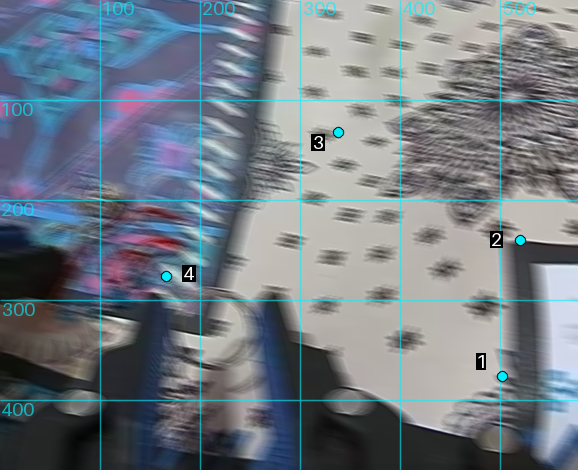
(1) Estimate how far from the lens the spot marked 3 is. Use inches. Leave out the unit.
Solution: 7.7
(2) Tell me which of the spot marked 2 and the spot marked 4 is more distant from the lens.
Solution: spot marked 4
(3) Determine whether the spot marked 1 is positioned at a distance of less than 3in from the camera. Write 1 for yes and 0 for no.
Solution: 0
